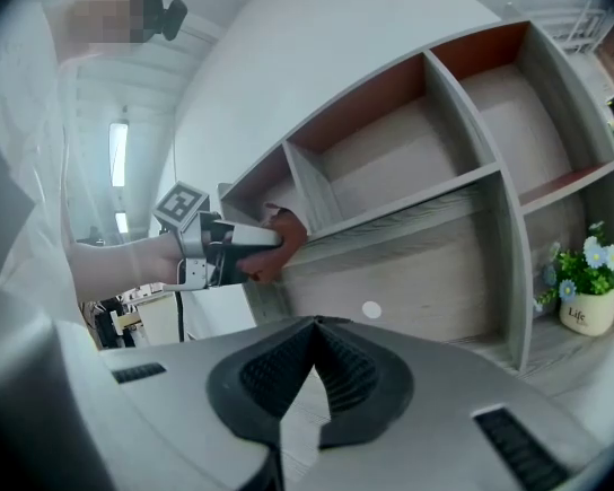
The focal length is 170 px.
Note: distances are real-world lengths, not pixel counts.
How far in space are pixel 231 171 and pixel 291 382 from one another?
803 millimetres

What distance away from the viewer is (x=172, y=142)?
4.283 feet

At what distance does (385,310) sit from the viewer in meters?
0.401

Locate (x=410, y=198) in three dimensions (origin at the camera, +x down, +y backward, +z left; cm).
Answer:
(-6.6, -21.2, -14.6)

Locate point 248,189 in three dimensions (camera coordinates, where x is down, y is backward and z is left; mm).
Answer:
(-175, -504, 184)

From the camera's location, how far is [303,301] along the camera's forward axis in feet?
1.824

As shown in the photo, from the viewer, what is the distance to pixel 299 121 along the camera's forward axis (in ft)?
1.447

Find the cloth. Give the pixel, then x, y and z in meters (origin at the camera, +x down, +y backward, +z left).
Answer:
[290, 229], at (-0.027, -0.286, 0.028)

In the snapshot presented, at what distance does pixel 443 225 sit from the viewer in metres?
0.286

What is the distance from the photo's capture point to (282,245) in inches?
10.54

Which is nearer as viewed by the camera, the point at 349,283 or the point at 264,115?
the point at 349,283

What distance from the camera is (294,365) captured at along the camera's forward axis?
3.55 inches

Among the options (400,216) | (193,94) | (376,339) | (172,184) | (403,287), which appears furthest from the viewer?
(172,184)

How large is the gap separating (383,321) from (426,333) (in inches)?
4.48

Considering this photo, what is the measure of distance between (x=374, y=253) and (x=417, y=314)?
0.607ft

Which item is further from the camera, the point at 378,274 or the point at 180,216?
the point at 378,274

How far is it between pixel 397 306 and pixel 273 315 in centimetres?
39.2

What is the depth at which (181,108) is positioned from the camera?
114.3 centimetres

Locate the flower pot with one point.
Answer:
(588,287)
